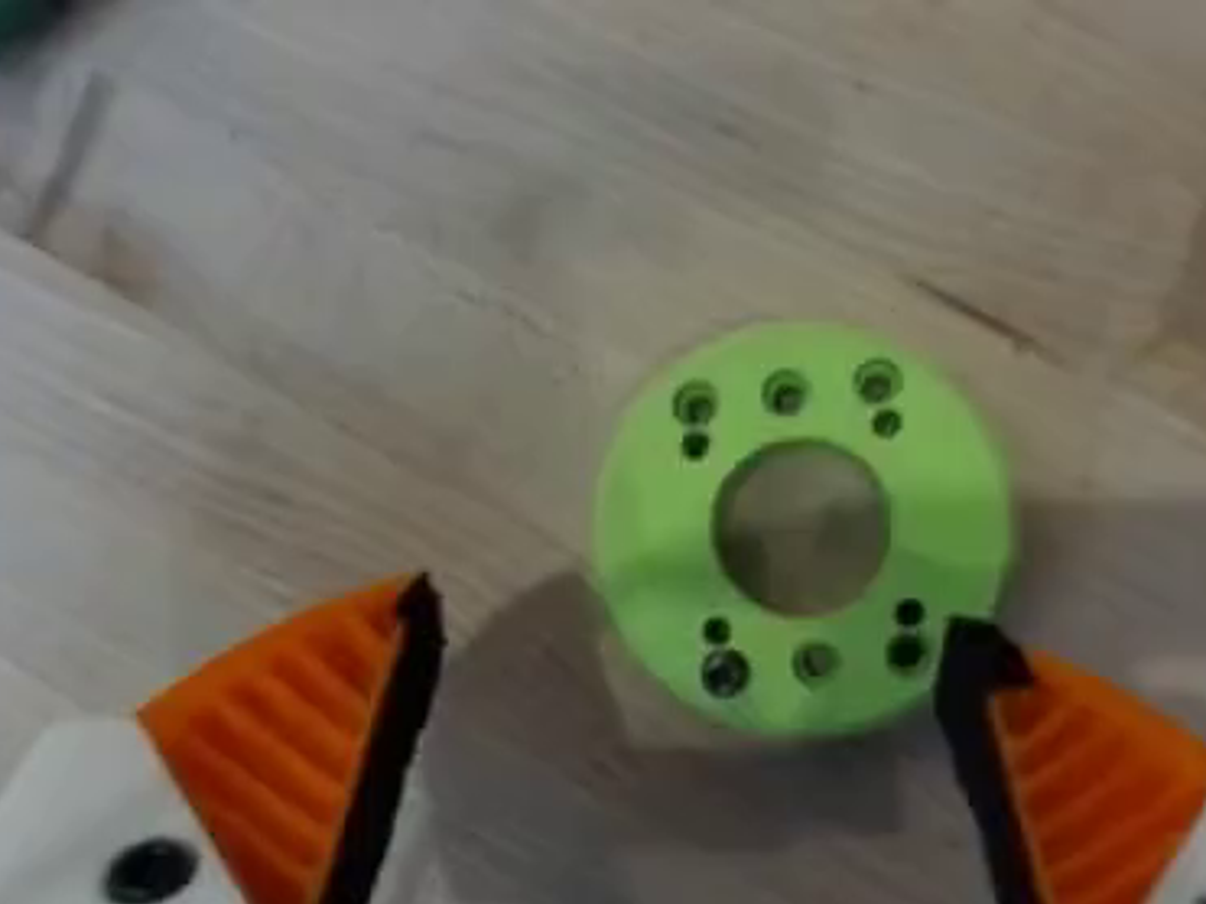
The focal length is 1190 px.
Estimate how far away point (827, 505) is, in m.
0.263
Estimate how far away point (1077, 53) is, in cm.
26.3
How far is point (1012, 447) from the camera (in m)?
0.261
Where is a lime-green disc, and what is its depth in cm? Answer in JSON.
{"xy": [781, 385], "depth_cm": 25.3}
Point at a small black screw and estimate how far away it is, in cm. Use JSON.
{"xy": [154, 866], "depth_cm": 14.0}
